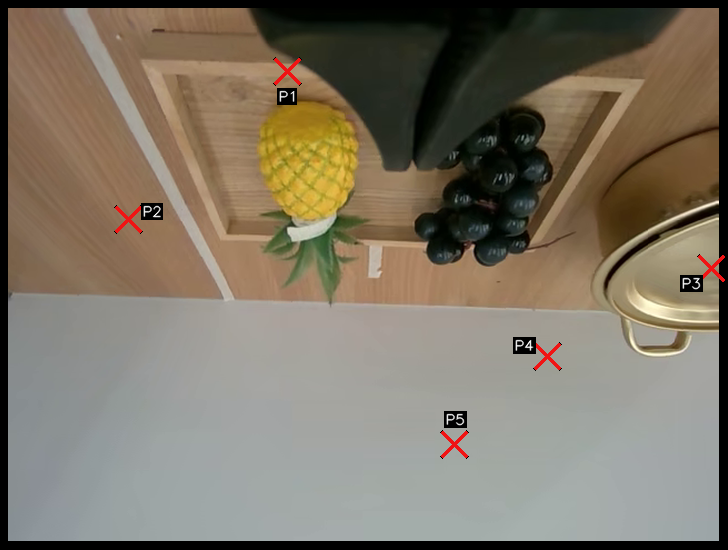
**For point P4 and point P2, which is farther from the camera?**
The farther one is point P4.

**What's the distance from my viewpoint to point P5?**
About 41.9 centimetres from the camera.

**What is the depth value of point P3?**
The depth is 27.9 centimetres.

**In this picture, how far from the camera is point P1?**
That's 22.3 centimetres.

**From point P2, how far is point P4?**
That's roughly 43.8 centimetres.

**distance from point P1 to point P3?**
~29.3 centimetres

